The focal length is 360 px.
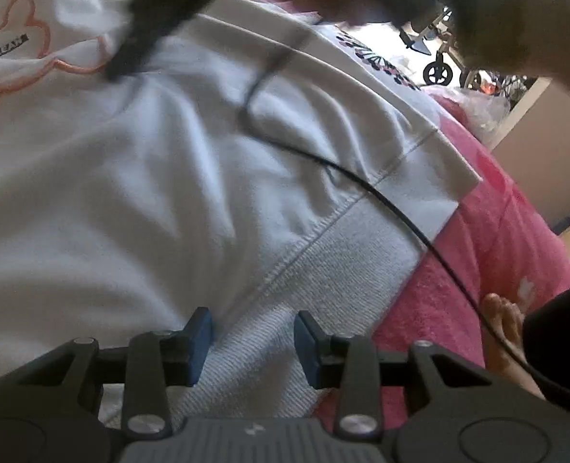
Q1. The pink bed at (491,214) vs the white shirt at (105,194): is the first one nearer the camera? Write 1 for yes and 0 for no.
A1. 0

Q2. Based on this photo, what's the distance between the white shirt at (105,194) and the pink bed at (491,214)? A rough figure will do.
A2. roughly 12 inches

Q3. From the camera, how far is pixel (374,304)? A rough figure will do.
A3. Looks like 8 inches.

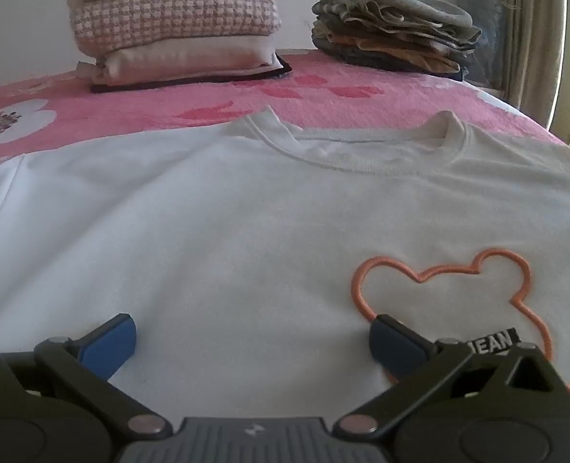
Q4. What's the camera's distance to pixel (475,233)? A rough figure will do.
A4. It's roughly 8 inches from the lens.

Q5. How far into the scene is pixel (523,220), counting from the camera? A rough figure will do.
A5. About 8 inches from the camera.

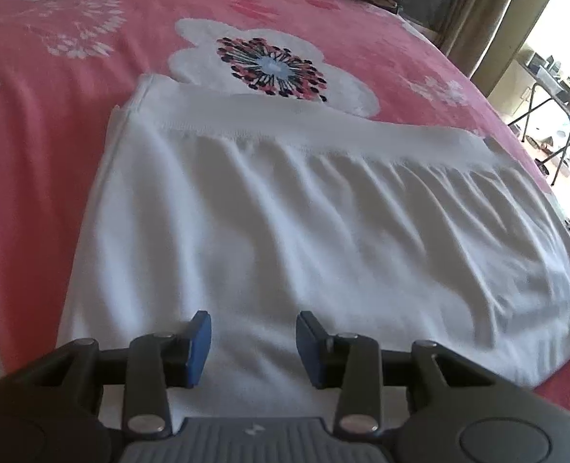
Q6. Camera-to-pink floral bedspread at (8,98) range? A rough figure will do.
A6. The pink floral bedspread at (8,98) sits about 9 inches away.

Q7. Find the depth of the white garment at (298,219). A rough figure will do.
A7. I'd say 9 inches.

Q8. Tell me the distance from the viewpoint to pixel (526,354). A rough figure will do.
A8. Approximately 9 inches.

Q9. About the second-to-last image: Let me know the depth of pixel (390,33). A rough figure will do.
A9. 20 inches, roughly.

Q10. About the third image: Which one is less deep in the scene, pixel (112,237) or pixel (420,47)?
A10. The closer one is pixel (112,237).

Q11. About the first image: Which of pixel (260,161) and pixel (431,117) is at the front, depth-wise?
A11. Looks like pixel (260,161).

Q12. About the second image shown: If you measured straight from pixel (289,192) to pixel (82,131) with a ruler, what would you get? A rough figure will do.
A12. Best guess: 9 inches.

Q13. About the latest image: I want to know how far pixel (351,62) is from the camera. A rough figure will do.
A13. It's roughly 18 inches from the lens.

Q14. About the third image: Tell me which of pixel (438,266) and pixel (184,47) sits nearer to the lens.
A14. Pixel (438,266) is closer.

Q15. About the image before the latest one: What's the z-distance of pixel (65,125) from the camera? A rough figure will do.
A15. Roughly 13 inches.

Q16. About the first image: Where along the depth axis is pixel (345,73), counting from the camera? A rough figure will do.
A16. Approximately 12 inches.

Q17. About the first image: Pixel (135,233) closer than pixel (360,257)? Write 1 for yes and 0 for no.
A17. 1

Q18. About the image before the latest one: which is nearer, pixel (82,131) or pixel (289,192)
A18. The nearer one is pixel (289,192).

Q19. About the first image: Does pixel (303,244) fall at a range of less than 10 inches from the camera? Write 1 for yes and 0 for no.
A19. 1

